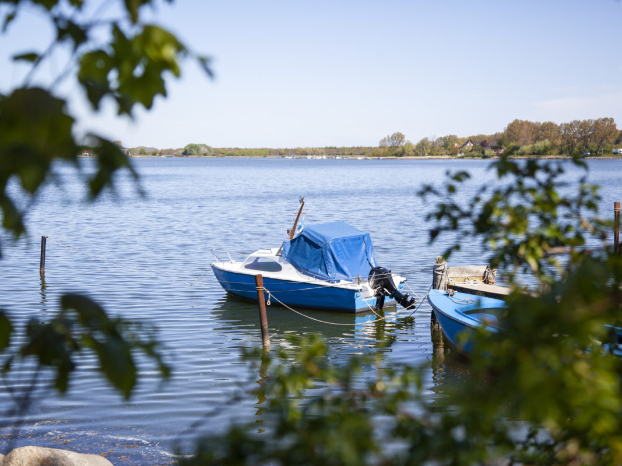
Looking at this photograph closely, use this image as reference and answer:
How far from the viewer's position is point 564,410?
175cm

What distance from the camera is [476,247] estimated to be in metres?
27.1

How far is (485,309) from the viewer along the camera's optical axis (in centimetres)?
1172

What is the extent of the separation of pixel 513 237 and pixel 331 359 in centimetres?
1039

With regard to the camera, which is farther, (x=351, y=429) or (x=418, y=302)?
(x=418, y=302)

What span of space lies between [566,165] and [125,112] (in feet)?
8.38

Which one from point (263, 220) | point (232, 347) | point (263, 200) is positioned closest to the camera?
point (232, 347)

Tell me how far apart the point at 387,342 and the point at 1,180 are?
13.6 metres

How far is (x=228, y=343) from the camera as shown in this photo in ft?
47.0

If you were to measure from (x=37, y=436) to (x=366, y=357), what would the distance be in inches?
328

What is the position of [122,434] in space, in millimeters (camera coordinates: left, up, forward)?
(3107, -3334, 9207)

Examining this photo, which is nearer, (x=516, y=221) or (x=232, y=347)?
(x=516, y=221)

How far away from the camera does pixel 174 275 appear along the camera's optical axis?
71.5ft

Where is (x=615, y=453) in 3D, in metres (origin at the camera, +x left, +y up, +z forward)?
(-1.13, -0.82, 2.09)

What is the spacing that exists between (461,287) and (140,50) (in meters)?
13.6

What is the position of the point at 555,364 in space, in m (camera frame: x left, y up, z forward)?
(-0.87, -0.47, 2.00)

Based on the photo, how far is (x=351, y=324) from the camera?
15.9 metres

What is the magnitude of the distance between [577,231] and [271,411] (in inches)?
75.8

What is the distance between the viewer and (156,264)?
78.0 feet

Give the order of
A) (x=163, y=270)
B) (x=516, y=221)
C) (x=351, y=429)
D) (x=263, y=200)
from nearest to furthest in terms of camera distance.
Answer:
(x=351, y=429), (x=516, y=221), (x=163, y=270), (x=263, y=200)

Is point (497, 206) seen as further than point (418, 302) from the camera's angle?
No

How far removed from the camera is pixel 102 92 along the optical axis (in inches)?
70.5

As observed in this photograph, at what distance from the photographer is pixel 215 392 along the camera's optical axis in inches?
435
